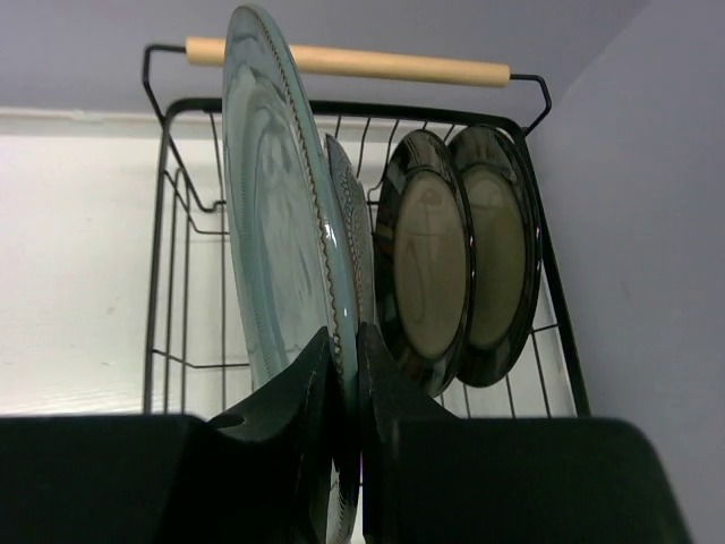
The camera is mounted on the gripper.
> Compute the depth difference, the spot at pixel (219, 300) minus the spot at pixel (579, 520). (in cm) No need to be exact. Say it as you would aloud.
forty-two centimetres
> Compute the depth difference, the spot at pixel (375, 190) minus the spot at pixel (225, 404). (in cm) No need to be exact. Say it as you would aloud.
eleven centimetres
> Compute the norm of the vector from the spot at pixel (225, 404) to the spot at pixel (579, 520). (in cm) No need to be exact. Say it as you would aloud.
forty-three centimetres
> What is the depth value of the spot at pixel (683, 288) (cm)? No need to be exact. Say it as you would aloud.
forty centimetres
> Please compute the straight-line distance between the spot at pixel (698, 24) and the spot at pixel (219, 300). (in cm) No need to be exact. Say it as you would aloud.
forty-nine centimetres
